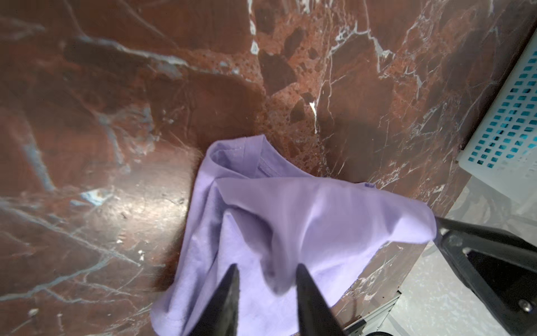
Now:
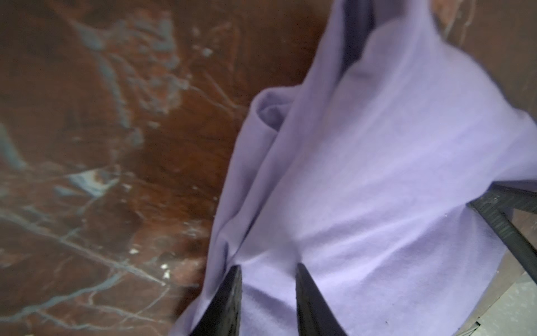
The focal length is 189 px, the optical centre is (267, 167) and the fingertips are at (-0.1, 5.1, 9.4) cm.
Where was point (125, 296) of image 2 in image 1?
[110, 275]
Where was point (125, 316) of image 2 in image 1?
[109, 291]
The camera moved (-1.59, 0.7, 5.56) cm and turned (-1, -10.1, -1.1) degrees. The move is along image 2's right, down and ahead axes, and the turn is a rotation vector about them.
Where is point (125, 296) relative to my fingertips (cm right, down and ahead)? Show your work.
Same point in image 1: (110, 275)
Lens distortion: small
Without the rotation = (110, 275) rotated by (1, 10.1, 1.1) degrees = (159, 256)
Parallax in y = 256 - 296 = -40 px
Pixels from centre = 256 - 167 = 89 px
Depth = (focal length * move down - pixels from centre * move ahead) / parallax = (189 * 0.7 - 89 * 5.56) / (-40) = (132.3 - 494.84) / (-40) = -362.54 / (-40) = 9.1 cm
Right of the camera ~ -6.8 cm
Down from the camera ~ 5.8 cm
Offset = (right, down, depth) - fingertips = (-6.8, 5.8, 9.1) - (-0.1, 5.1, 9.4) = (-6.7, 0.7, -0.3) cm
Would closing now pinch that exact spot? no
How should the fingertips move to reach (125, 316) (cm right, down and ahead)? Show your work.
Same point in image 1: (109, 291)
Lens distortion: small
Without the rotation = (109, 291) rotated by (1, 10.1, 1.1) degrees = (158, 270)
Parallax in y = 270 - 316 = -46 px
Pixels from centre = 270 - 167 = 103 px
Depth = (focal length * move down - pixels from centre * move ahead) / parallax = (189 * 0.7 - 103 * 5.56) / (-46) = (132.3 - 572.68) / (-46) = -440.38 / (-46) = 9.6 cm
Right of the camera ~ -7.3 cm
Down from the camera ~ 7.1 cm
Offset = (right, down, depth) - fingertips = (-7.3, 7.1, 9.6) - (-0.1, 5.1, 9.4) = (-7.2, 2.0, 0.2) cm
Would closing now pinch that exact spot? no
